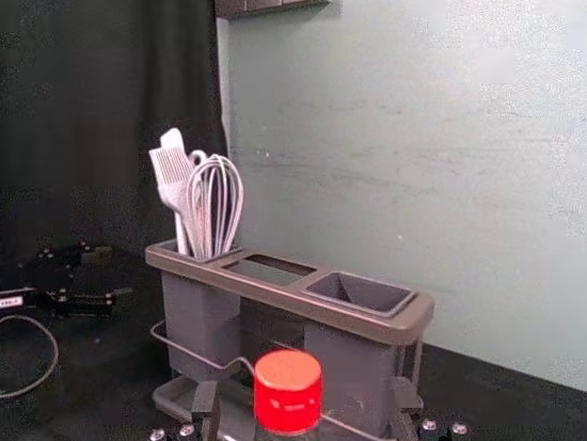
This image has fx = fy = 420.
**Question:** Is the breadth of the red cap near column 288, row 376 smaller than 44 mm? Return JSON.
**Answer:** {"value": true}

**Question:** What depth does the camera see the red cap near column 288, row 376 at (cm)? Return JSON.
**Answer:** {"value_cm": 17.2}

